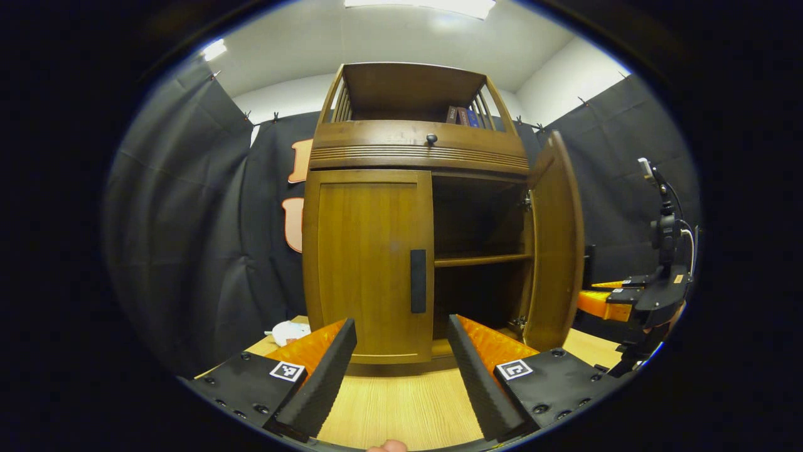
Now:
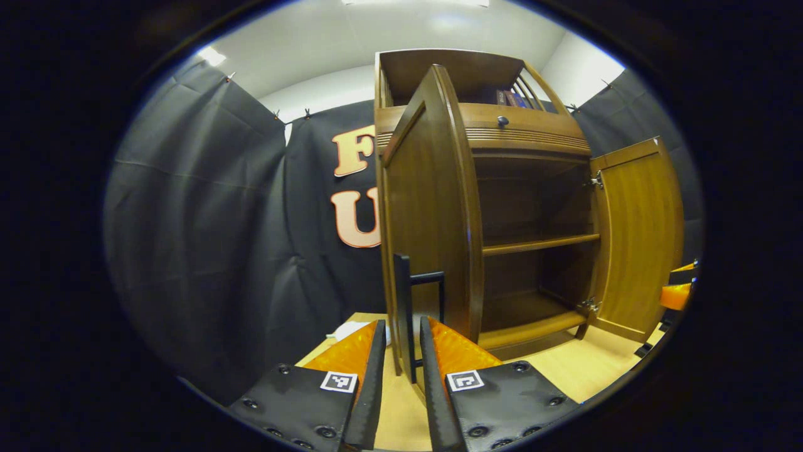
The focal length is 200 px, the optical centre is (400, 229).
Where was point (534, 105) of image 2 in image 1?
[486, 122]
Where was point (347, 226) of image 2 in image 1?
[294, 231]
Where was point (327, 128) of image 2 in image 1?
[289, 133]
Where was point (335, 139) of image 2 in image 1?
[294, 146]
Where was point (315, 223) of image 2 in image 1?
[266, 226]
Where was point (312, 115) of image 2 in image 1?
[279, 119]
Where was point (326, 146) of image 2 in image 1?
[286, 152]
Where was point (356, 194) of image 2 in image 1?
[305, 201]
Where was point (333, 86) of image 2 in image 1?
[306, 91]
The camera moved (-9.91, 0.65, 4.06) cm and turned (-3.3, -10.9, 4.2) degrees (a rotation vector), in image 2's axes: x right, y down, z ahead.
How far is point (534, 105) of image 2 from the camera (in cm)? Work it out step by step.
Match in image 1: (486, 122)
Lens distortion: too large to triangulate
Estimated depth ≈ 49.4 cm
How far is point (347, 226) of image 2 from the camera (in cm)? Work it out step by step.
Match in image 1: (294, 231)
Lens distortion: too large to triangulate
Estimated depth ≈ 102.4 cm
